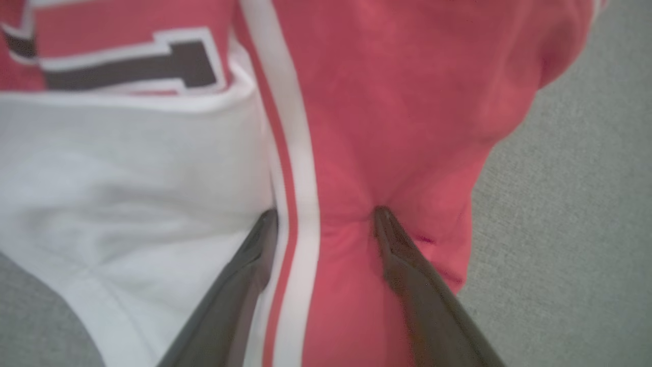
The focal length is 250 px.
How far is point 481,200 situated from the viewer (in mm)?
107

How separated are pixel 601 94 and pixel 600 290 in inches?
4.27

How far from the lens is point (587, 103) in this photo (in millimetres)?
122

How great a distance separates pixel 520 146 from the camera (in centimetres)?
11.2

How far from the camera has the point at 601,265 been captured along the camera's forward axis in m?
0.129

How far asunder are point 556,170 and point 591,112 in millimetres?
41

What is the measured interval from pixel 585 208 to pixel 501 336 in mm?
80

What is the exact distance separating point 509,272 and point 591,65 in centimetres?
11.9

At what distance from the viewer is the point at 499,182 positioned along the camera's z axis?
0.361 ft

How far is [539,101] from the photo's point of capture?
0.370ft

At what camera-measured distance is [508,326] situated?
0.118m

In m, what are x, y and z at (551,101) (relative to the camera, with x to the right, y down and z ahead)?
(0.110, -0.045, 0.116)

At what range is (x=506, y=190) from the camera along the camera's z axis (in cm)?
11.1

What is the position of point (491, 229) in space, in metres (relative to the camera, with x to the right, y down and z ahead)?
(0.074, 0.015, 0.110)

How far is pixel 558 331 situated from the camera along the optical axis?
12.6 cm

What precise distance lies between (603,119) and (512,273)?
0.327 ft

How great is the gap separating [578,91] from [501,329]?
0.415 ft

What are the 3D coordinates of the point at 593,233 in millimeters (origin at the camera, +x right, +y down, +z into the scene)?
(143, 20, 126)
